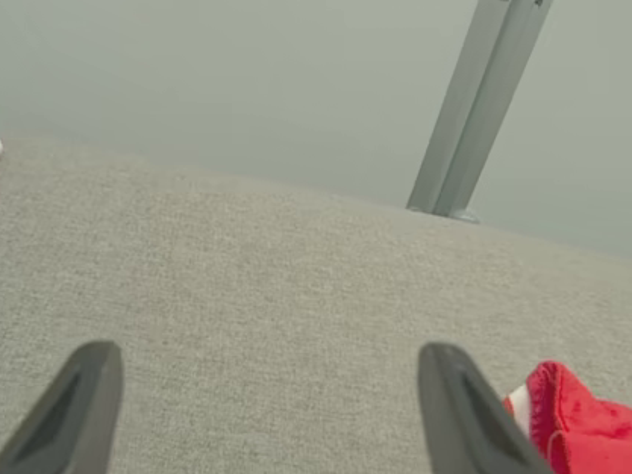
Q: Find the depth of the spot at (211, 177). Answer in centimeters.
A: 45.7 cm
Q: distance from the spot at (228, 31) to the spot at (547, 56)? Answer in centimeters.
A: 32.1 cm
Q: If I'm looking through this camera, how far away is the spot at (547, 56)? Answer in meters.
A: 0.789 m
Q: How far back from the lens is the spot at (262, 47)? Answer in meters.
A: 0.749 m
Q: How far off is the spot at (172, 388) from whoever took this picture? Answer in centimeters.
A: 26.1 cm
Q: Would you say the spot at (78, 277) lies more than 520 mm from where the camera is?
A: no
